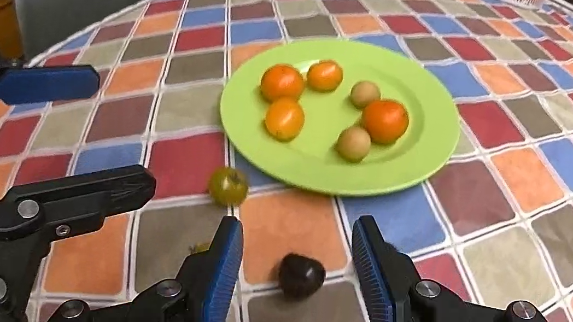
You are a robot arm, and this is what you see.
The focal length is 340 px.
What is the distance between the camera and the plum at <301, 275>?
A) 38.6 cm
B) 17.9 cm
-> B)
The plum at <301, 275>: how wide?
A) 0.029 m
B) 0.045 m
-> A)
